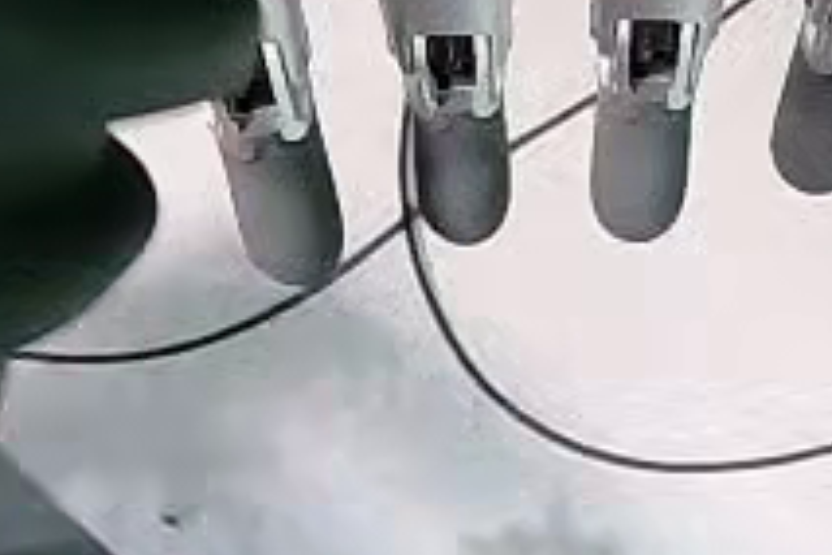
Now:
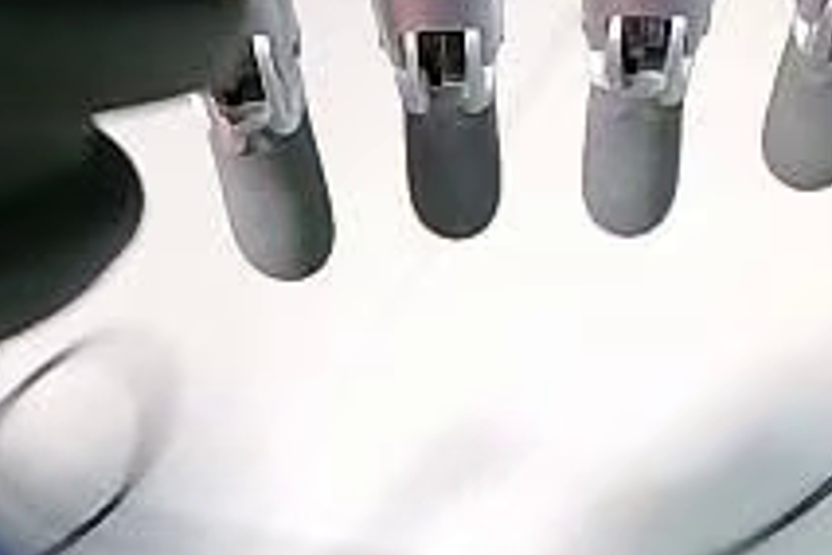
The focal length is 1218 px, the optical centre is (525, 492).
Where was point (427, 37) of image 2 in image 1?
on the gripper
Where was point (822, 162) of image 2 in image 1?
on the gripper
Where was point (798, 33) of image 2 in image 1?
on the gripper
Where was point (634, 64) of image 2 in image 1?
on the gripper
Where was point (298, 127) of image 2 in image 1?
on the gripper
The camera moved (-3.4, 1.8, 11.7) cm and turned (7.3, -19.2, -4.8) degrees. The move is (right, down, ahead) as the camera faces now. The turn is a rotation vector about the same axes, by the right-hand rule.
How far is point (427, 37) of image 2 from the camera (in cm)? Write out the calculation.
Match in image 1: it moves with the camera, so can't triangulate
Depth ≈ 14.9 cm
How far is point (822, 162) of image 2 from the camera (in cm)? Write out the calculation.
Match in image 1: it moves with the camera, so can't triangulate
Depth ≈ 18.0 cm
